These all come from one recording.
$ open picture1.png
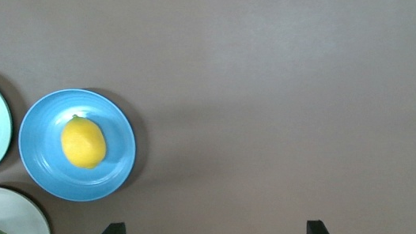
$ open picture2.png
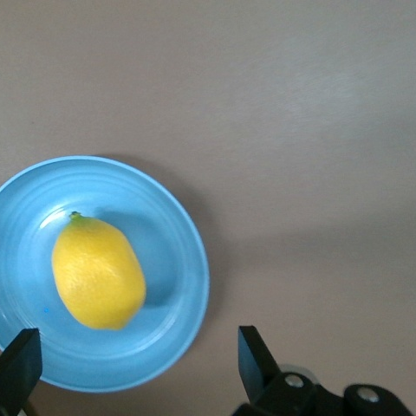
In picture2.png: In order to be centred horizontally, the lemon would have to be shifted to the right.
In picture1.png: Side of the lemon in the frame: left.
